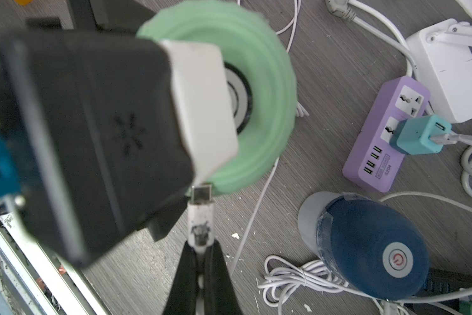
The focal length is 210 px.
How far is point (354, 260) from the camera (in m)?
0.205
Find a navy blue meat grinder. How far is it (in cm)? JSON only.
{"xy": [371, 246], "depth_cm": 19.8}
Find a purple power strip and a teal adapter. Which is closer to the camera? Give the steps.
Purple power strip: at (385, 135), depth ≈ 29.4 cm
Teal adapter: at (421, 135), depth ≈ 25.4 cm
Compare the depths: 25.4 < 29.4
Answer: teal adapter
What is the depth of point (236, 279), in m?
0.295
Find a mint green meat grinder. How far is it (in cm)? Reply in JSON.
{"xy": [267, 75], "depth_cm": 8.3}
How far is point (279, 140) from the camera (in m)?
0.088
